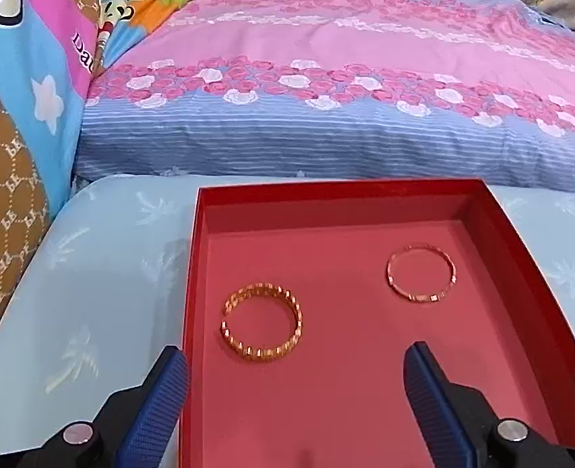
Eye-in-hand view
(1) If you measured from the camera, how much farther would pixel (151, 197) be than the red tray @ (334, 197)? (Unit: centimeters)
Solution: 5.2 cm
(2) How much is the distance from the red tray @ (334, 197) to pixel (205, 59)? (Unit: centimeters)
Solution: 32.0 cm
(3) how far away is pixel (226, 28) from the camera in this shot
(Unit: centimeters)
Solution: 62.2 cm
(4) Depth to pixel (327, 352), please. (Unit: centimeters)
Solution: 27.0 cm
(5) Along the viewing direction, how far away is pixel (179, 238)? (Unit: centimeters)
Solution: 34.8 cm
(6) distance from camera to pixel (205, 59)? (Unit: centimeters)
Solution: 52.4 cm
(7) Are the camera and pixel (197, 83) separated by more than 23 cm? (yes/no)
Solution: yes
(8) Depth to pixel (475, 247), please. (Unit: centimeters)
Solution: 33.9 cm
